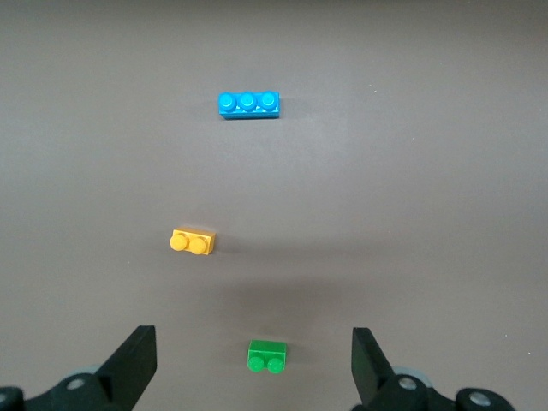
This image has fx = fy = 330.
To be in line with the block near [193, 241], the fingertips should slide 5 inches to the left.
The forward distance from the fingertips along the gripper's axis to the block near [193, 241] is 14 inches.
